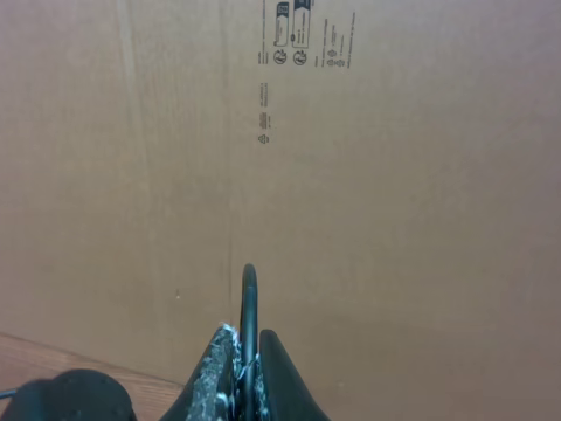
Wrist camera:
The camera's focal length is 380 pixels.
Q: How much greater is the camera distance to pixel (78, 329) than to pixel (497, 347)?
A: 22.4 centimetres
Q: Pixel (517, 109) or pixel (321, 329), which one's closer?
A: pixel (517, 109)
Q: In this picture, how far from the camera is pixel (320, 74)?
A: 43.9 centimetres
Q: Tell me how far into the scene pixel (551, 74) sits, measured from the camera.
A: 38.8 centimetres
